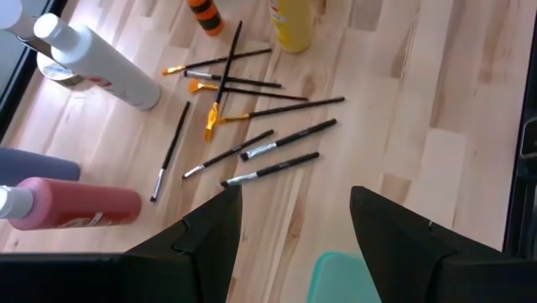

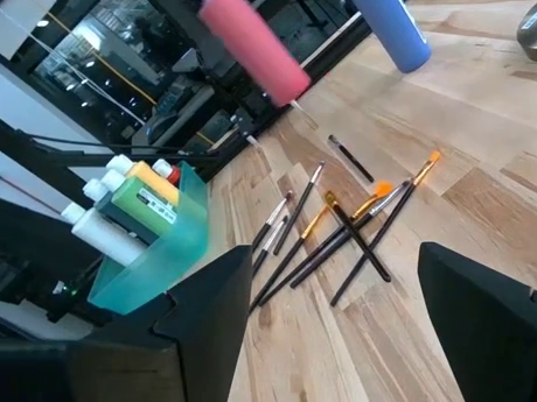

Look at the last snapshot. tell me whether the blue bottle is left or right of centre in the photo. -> right
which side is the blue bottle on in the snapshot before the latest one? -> left
